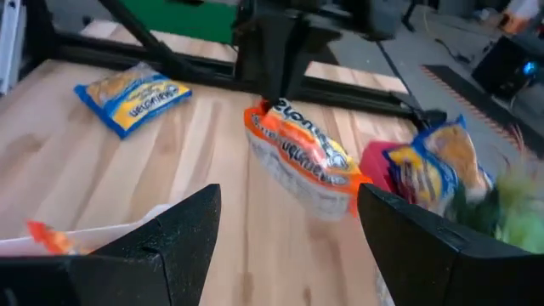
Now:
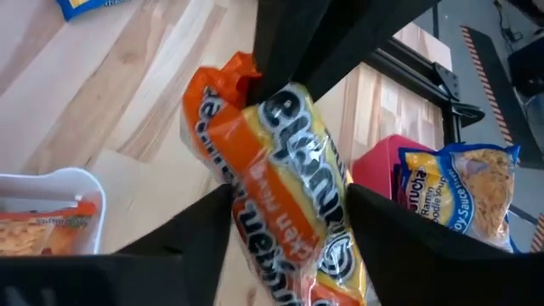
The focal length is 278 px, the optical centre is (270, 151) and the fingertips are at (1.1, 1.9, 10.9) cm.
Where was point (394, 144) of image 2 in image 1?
[376, 150]
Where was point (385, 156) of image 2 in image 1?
[374, 162]
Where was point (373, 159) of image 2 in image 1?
[365, 165]
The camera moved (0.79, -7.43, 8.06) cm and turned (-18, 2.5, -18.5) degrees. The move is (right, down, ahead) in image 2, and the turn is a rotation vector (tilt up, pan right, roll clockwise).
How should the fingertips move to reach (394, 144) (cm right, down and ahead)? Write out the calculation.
In image 1: (376, 150)
Lens distortion: small
Corrected for the turn = (376, 150) rotated by (18, -2.5, 18.5) degrees = (375, 95)
Parallax in y = 95 - 144 = -49 px
Pixels from centre = 95 - 151 = -56 px
Depth = (focal length · move down - pixels from centre · move ahead) / parallax = (278 · (-7.43) - (-56) · 8.06) / (-49) = (-2065.54 - (-451.36)) / (-49) = -1614.18 / (-49) = 32.9 cm
Right of the camera ≈ 14.9 cm
Down from the camera ≈ -0.8 cm
Offset = (right, down, depth) - fingertips = (14.9, -0.8, 32.9) - (1.1, 1.9, 10.9) = (13.8, -2.7, 22.0) cm
If I closed now, would that point be between the fingertips? no
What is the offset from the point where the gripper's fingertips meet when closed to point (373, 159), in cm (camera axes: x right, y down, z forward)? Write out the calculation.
In image 1: (365, 165)
Lens distortion: small
Corrected for the turn = (365, 165) rotated by (18, -2.5, 18.5) degrees = (358, 106)
Parallax in y = 106 - 159 = -53 px
Pixels from centre = 106 - 151 = -45 px
Depth = (focal length · move down - pixels from centre · move ahead) / parallax = (278 · (-7.43) - (-45) · 8.06) / (-53) = (-2065.54 - (-362.7)) / (-53) = -1702.84 / (-53) = 32.1 cm
Right of the camera = (x - centre x) · depth / focal length = (373 - 270) · 32.1 / 278 = 11.9 cm
Down from the camera = (y - centre y) · depth / focal length = (159 - 151) · 32.1 / 278 = 0.9 cm
Offset = (right, down, depth) - fingertips = (11.9, 0.9, 32.1) - (1.1, 1.9, 10.9) = (10.8, -1.0, 21.2) cm
If I closed now, would that point be between the fingertips? no
